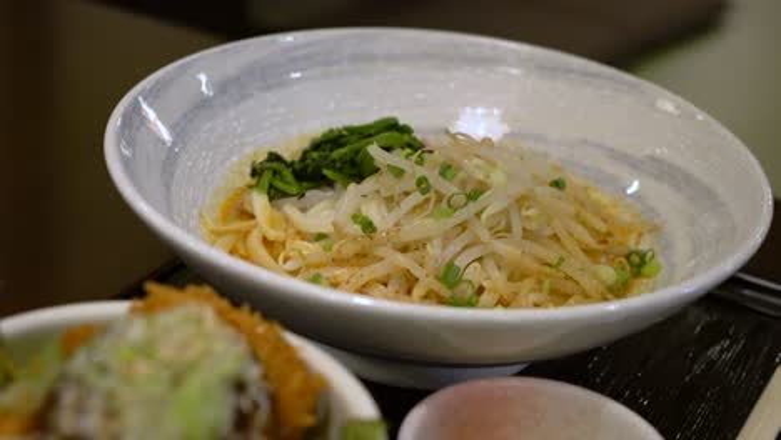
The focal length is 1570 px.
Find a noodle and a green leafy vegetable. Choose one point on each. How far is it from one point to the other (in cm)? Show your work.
Noodle: at (449, 230), depth ≈ 52.0 cm
Green leafy vegetable: at (332, 159), depth ≈ 55.7 cm
Gap across the image ≈ 4.7 cm
Depth gap = 55.7 − 52.0 = 3.7 cm
Total distance = √(gap across the image² + depth gap²) = √(4.7² + 3.7²) = 6.0 cm
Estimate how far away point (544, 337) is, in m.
0.451
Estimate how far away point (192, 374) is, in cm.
34.1
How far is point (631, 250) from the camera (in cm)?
54.5
